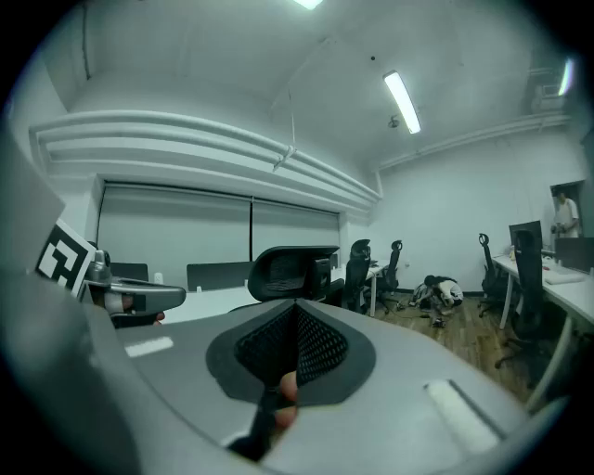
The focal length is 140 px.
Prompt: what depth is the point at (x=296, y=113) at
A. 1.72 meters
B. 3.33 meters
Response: A.

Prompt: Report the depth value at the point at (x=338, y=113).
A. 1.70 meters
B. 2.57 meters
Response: A.

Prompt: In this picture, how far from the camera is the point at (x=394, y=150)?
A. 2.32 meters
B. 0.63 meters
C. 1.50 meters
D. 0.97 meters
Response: A.

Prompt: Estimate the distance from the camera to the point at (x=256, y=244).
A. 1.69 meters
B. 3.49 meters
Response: A.

